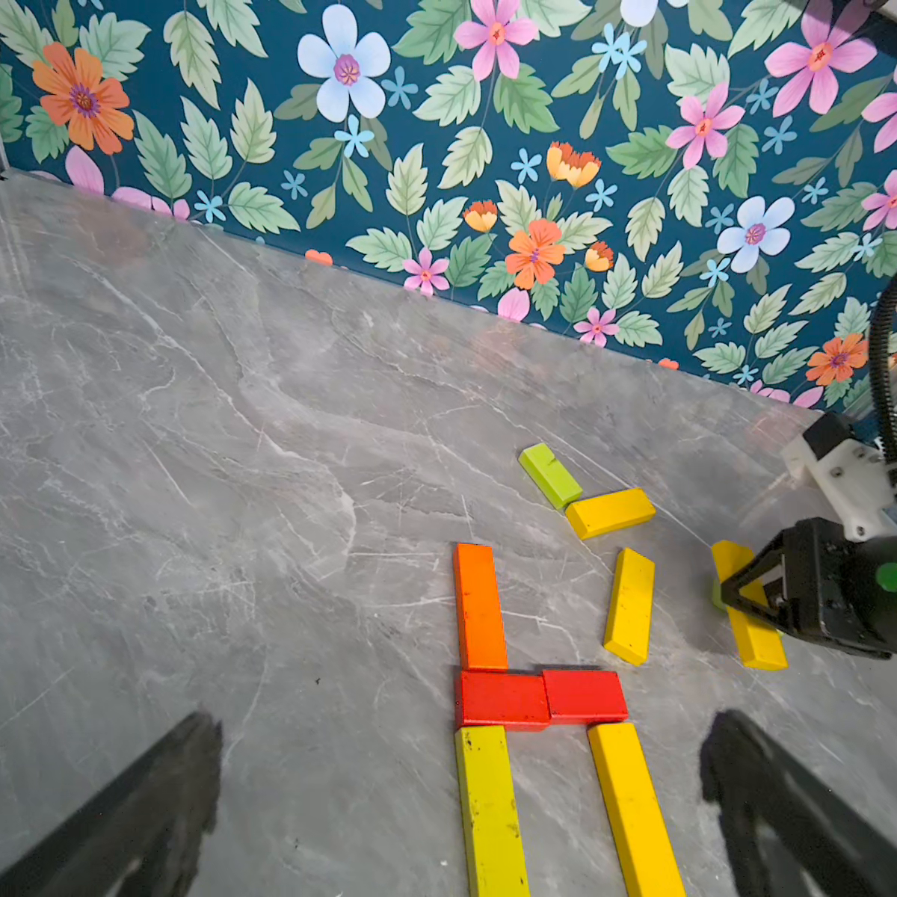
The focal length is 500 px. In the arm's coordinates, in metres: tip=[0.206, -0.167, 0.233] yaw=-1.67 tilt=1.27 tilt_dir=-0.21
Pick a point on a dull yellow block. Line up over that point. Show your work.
Dull yellow block: pixel (629, 611)
Going straight down, the gripper lands at: (314, 888)
Offset right in the picture ~ 0.207 m
Offset up in the picture ~ 0.166 m
Picture right, in the arm's axes = (cos(yaw), sin(yaw)) = (cos(-1.67), sin(-1.67)) = (-0.099, -0.995)
Picture up, in the arm's axes = (-sin(yaw), cos(yaw)) = (0.995, -0.099)
Move = offset right * picture right + offset up * picture up = 0.207 * (-0.099, -0.995) + 0.166 * (0.995, -0.099) = (0.145, -0.222) m
Goal = tip + move = (0.206, -0.167) + (0.145, -0.222) = (0.351, -0.389) m
Distance to move = sqrt(0.145**2 + (-0.222)**2) = 0.265 m
Lined up before the move (within 0.02 m)? 0.265 >= 0.02, so no
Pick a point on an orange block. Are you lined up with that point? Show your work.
Orange block: pixel (480, 614)
Going straight down, the gripper lands at: (314, 888)
Offset right in the picture ~ 0.080 m
Offset up in the picture ~ 0.142 m
Picture right, in the arm's axes = (cos(yaw), sin(yaw)) = (cos(-1.67), sin(-1.67)) = (-0.099, -0.995)
Picture up, in the arm's axes = (-sin(yaw), cos(yaw)) = (0.995, -0.099)
Move = offset right * picture right + offset up * picture up = 0.080 * (-0.099, -0.995) + 0.142 * (0.995, -0.099) = (0.133, -0.094) m
Goal = tip + move = (0.206, -0.167) + (0.133, -0.094) = (0.339, -0.261) m
Distance to move = sqrt(0.133**2 + (-0.094)**2) = 0.163 m
Lined up (within 0.02 m)? 0.163 >= 0.02, so no
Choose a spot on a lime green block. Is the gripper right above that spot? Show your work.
Lime green block: pixel (545, 469)
Going straight down, the gripper lands at: (314, 888)
Offset right in the picture ~ 0.144 m
Offset up in the picture ~ 0.289 m
Picture right, in the arm's axes = (cos(yaw), sin(yaw)) = (cos(-1.67), sin(-1.67)) = (-0.099, -0.995)
Picture up, in the arm's axes = (-sin(yaw), cos(yaw)) = (0.995, -0.099)
Move = offset right * picture right + offset up * picture up = 0.144 * (-0.099, -0.995) + 0.289 * (0.995, -0.099) = (0.273, -0.172) m
Goal = tip + move = (0.206, -0.167) + (0.273, -0.172) = (0.479, -0.339) m
Distance to move = sqrt(0.273**2 + (-0.172)**2) = 0.323 m
Lined up (within 0.02 m)? 0.323 >= 0.02, so no
